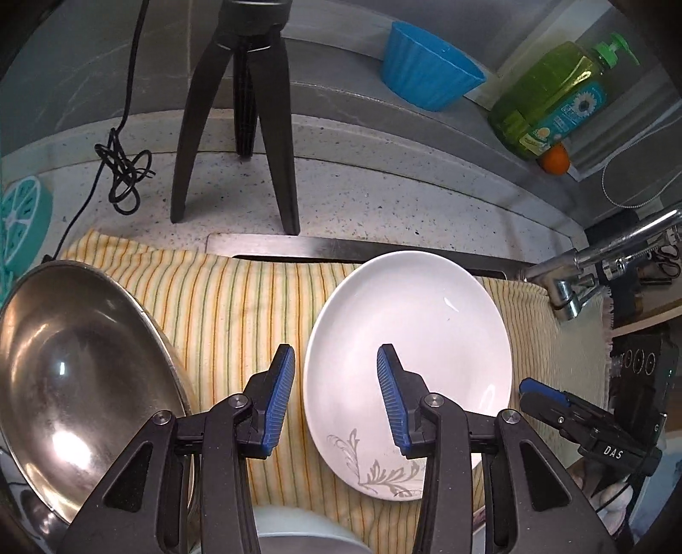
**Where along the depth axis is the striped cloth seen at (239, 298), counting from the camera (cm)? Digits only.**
16.4

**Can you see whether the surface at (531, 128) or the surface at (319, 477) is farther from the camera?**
surface at (531, 128)

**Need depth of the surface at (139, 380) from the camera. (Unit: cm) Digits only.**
9.5

